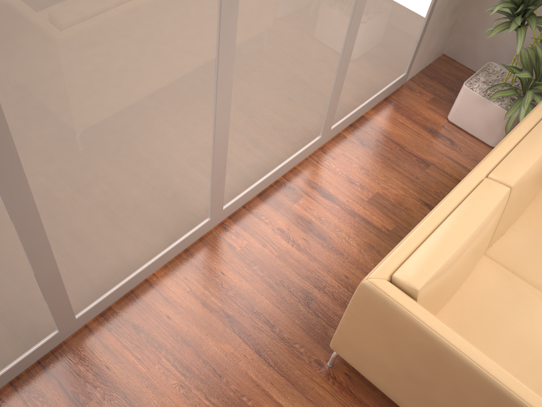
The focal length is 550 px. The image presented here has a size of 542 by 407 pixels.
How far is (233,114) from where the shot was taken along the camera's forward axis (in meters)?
2.69

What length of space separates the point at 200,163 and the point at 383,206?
4.44ft

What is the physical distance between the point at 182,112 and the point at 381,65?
1.88 m

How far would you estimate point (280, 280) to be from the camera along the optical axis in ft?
10.1

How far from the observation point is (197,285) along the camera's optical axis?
2997 mm

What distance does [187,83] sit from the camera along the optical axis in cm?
228

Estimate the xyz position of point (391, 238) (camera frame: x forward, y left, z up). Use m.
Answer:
(3.37, -0.73, -0.22)

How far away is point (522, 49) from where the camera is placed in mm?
3702

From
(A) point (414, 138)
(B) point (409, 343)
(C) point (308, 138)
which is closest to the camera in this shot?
(B) point (409, 343)

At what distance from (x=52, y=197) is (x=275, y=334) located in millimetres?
1365

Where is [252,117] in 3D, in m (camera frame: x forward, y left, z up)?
(2.85, 0.10, 0.43)

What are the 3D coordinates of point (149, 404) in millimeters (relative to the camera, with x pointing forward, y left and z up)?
(2540, 577, -951)

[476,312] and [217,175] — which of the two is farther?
[217,175]

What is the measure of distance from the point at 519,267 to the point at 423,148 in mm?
1317

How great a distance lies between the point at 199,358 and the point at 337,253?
104 centimetres

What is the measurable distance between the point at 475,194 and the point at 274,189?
134 centimetres

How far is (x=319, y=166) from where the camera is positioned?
3697 mm

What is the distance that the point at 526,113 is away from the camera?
3.58 m

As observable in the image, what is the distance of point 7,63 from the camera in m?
1.59

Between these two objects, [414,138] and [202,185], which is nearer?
[202,185]

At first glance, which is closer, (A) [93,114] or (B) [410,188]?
(A) [93,114]

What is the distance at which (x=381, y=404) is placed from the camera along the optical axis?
268 cm

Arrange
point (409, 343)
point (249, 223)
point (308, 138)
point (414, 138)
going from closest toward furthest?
point (409, 343) → point (249, 223) → point (308, 138) → point (414, 138)
